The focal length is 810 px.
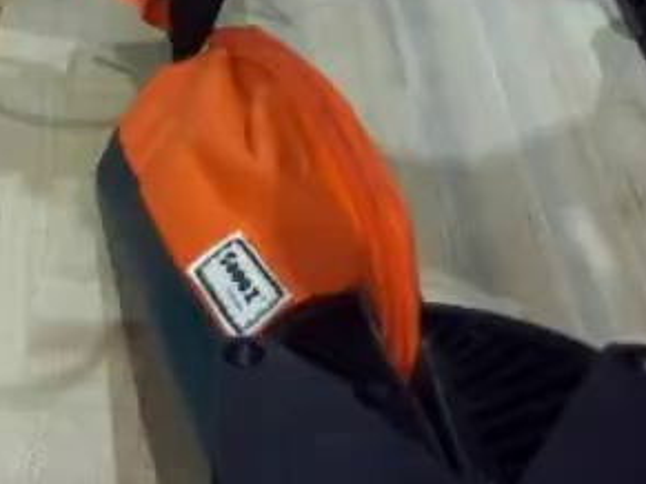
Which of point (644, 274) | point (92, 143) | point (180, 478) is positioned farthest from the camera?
point (644, 274)

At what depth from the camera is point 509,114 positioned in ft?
1.535

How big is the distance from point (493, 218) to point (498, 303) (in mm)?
48

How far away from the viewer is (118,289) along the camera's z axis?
1.194ft

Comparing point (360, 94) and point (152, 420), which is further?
point (360, 94)

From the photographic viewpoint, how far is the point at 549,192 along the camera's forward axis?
0.446 meters

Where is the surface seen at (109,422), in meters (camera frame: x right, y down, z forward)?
(-0.090, 0.077, 0.333)

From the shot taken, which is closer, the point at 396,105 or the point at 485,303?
the point at 485,303

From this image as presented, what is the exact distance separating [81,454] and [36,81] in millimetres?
200

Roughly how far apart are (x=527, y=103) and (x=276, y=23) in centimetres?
14.8

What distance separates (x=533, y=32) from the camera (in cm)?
50.5

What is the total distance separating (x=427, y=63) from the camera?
47.5 centimetres

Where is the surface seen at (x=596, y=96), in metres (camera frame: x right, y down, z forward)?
(0.153, -0.083, 0.489)

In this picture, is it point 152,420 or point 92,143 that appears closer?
point 152,420

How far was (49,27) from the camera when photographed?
0.429 meters

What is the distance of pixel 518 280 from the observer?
0.415m

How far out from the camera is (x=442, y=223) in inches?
16.59

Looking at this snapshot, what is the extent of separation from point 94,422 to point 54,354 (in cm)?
3.6

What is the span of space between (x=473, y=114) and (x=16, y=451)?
0.974 feet

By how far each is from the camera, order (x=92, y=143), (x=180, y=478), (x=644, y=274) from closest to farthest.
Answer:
(x=180, y=478), (x=92, y=143), (x=644, y=274)

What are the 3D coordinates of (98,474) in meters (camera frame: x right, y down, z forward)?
(-0.092, 0.095, 0.322)

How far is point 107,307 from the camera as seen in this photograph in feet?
1.174

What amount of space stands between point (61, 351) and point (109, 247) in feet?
0.187
